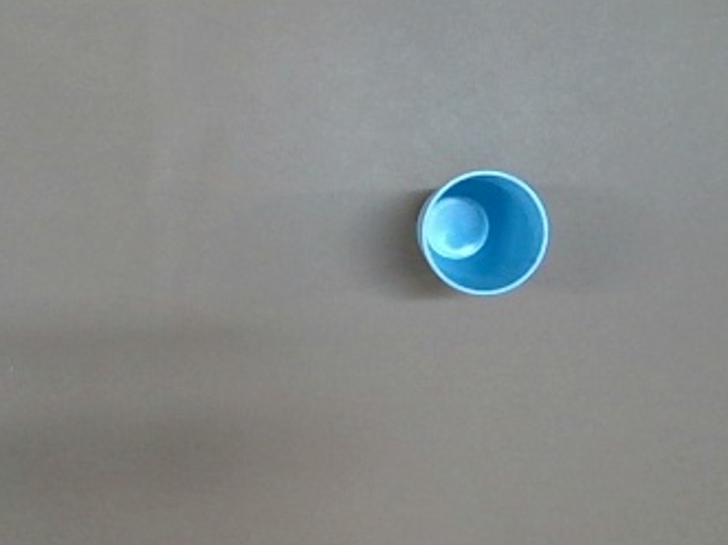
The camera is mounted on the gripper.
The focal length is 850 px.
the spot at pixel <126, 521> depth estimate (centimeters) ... 65.1
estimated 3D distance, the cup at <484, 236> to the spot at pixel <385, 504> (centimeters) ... 22.0
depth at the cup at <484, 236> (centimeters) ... 63.5
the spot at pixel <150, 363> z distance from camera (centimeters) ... 64.0
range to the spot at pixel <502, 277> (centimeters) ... 58.9
